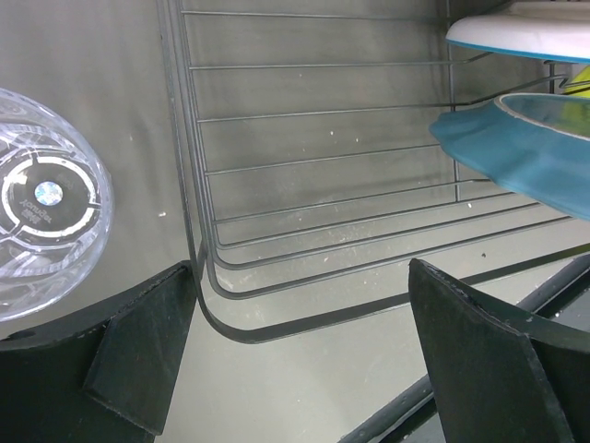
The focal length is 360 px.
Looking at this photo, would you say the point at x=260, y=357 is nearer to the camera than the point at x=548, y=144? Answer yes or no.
No.
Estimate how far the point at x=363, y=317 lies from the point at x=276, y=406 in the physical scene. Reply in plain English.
Roughly 0.095 metres.
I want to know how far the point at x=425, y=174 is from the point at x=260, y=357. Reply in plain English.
approx 0.193 metres
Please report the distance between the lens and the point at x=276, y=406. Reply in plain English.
Around 0.270 metres.
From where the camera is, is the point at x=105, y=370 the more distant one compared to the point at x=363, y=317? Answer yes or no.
No.
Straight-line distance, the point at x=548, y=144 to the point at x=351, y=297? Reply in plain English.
About 0.167 metres, straight-line.
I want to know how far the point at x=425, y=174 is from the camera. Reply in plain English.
Depth: 0.294 metres.
